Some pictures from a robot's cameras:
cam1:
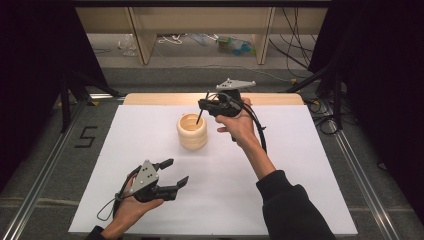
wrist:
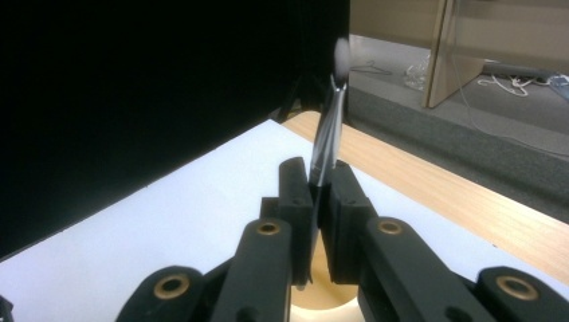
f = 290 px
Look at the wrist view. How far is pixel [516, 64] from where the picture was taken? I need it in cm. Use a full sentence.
The depth of pixel [516, 64] is 130.5 cm.
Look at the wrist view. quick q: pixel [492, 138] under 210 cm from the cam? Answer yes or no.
Yes.
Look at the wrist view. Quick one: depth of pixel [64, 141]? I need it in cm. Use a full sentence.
From the lens, pixel [64, 141] is about 79.7 cm away.
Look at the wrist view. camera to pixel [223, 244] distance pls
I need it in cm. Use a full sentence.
Measured from the camera, pixel [223, 244] is 35.1 cm away.
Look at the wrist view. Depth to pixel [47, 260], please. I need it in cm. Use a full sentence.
Looking through the camera, pixel [47, 260] is about 36.7 cm away.
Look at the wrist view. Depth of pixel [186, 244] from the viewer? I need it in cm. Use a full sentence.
From where the picture was taken, pixel [186, 244] is about 35.9 cm away.
